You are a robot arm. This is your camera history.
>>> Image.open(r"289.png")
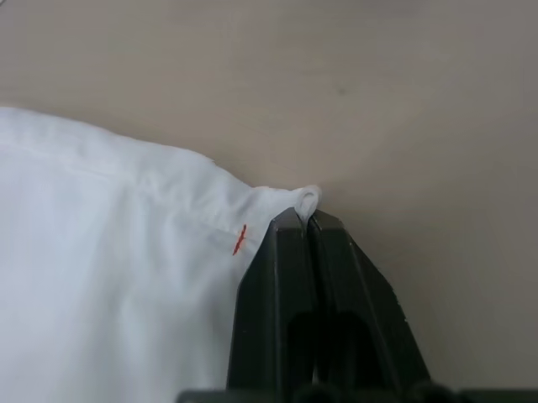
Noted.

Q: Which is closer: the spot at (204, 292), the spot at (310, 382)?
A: The spot at (310, 382).
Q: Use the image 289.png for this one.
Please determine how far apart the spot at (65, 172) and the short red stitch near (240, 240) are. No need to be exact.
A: Around 66 mm.
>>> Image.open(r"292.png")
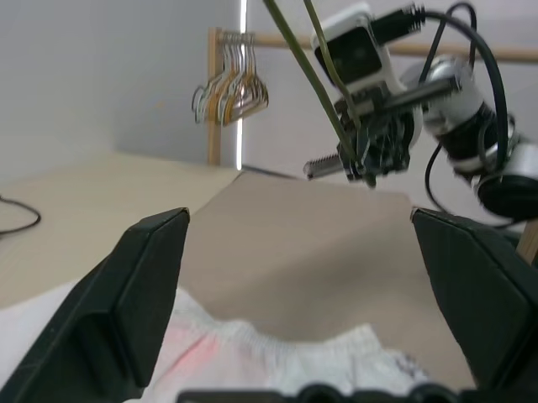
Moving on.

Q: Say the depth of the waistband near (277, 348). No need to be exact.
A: Around 297 mm.
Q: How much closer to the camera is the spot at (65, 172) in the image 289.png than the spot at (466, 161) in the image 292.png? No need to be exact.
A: 230 mm.
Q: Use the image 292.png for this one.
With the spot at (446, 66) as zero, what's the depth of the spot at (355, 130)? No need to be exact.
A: Around -67 mm.
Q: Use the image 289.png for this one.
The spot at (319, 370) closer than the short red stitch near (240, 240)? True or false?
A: True.
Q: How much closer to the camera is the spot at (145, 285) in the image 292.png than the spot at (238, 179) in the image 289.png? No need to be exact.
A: 43 mm.
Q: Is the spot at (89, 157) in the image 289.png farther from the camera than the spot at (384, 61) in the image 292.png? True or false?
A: False.
